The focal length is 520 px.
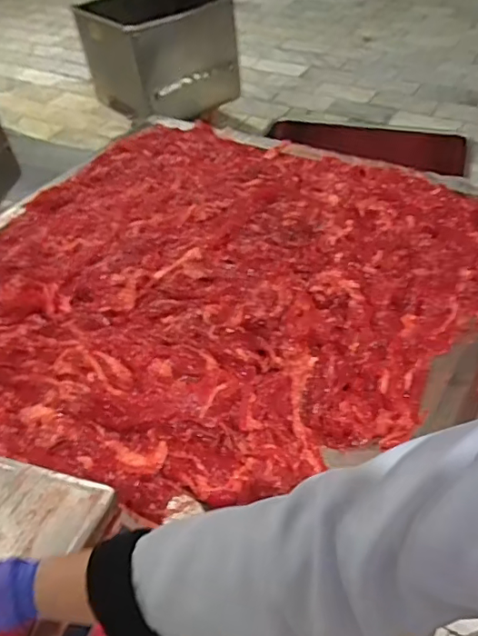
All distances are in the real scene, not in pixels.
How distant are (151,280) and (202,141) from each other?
518 millimetres

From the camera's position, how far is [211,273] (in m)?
0.886

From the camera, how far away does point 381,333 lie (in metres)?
0.842

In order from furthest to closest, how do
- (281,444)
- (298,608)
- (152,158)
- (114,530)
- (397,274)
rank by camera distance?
(152,158) > (397,274) > (281,444) > (114,530) > (298,608)

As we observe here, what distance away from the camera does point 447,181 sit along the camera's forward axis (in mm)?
1080

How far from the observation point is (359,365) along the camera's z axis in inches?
30.62

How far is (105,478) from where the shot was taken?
0.639 metres

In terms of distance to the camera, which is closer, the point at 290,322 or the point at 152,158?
the point at 290,322

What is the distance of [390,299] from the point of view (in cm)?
88.4

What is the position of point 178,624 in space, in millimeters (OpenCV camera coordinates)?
(-41, 206, 329)

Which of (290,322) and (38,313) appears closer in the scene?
(290,322)

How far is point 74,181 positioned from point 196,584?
1047 mm

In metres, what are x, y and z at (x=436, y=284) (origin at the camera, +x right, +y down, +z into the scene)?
(0.336, -0.054, 0.896)

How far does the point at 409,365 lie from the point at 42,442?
0.535m

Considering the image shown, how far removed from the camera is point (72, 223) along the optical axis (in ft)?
3.476

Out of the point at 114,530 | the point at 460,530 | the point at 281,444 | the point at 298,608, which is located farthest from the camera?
the point at 281,444

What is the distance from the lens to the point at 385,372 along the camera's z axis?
0.722 m

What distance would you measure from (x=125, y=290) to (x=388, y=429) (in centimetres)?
48.3

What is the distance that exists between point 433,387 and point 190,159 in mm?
754

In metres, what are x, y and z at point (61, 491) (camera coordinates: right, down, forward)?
(-0.181, 0.177, 0.516)

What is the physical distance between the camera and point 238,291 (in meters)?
0.842

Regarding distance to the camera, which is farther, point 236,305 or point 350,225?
point 350,225

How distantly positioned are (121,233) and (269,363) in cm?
39.8
